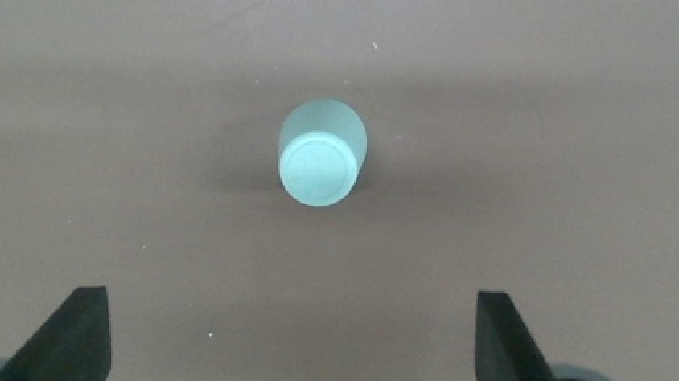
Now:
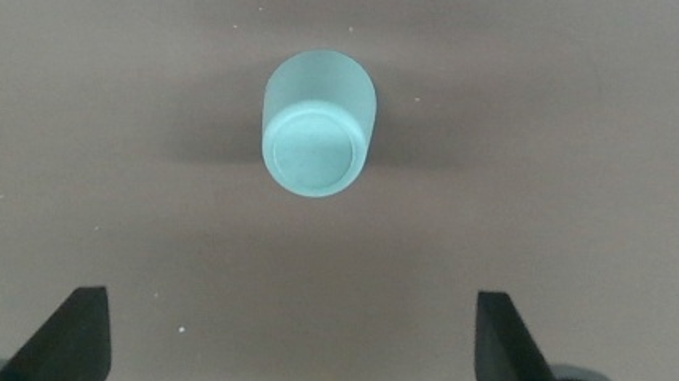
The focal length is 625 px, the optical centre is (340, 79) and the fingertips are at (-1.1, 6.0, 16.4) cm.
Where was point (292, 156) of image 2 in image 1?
[301, 174]
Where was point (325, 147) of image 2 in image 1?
[327, 166]
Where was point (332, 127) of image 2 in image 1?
[332, 151]
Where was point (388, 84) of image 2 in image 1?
[379, 129]
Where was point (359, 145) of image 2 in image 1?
[352, 165]
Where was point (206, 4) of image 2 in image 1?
[234, 64]
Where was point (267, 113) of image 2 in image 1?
[282, 143]
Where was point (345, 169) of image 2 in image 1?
[341, 183]
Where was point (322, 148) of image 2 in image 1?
[324, 167]
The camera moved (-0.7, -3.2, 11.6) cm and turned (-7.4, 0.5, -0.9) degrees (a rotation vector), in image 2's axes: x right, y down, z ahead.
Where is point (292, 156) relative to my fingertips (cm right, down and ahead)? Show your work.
Same point in image 1: (301, 174)
Lens distortion: small
Without the rotation = (301, 174) rotated by (7.4, -0.5, 0.9) degrees = (295, 92)
Parallax in y = 92 - 156 = -64 px
Pixels from centre = 92 - 79 = 13 px
Depth = (focal length · move down - pixels from centre · move ahead) / parallax = (625 · (-3.2) - 13 · 11.6) / (-64) = (-2000 - 150.8) / (-64) = -2150.8 / (-64) = 33.6 cm
Right of the camera = (x - centre x) · depth / focal length = (292 - 340) · 33.6 / 625 = -2.6 cm
Down from the camera = (y - centre y) · depth / focal length = (156 - 79) · 33.6 / 625 = 4.1 cm
Offset = (right, down, depth) - fingertips = (-2.6, 4.1, 33.6) - (-1.1, 6.0, 16.4) = (-1.5, -1.9, 17.2) cm
If I closed now, would that point be between the fingertips? no
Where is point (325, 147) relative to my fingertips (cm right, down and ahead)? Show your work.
Same point in image 1: (327, 166)
Lens distortion: small
Without the rotation = (327, 166) rotated by (7.4, -0.5, 0.9) degrees = (321, 84)
Parallax in y = 84 - 147 = -63 px
Pixels from centre = 84 - 79 = 5 px
Depth = (focal length · move down - pixels from centre · move ahead) / parallax = (625 · (-3.2) - 5 · 11.6) / (-63) = (-2000 - 58) / (-63) = -2058 / (-63) = 32.7 cm
Right of the camera = (x - centre x) · depth / focal length = (325 - 340) · 32.7 / 625 = -0.8 cm
Down from the camera = (y - centre y) · depth / focal length = (147 - 79) · 32.7 / 625 = 3.6 cm
Offset = (right, down, depth) - fingertips = (-0.8, 3.6, 32.7) - (-1.1, 6.0, 16.4) = (0.3, -2.4, 16.3) cm
If I closed now, would that point be between the fingertips? no
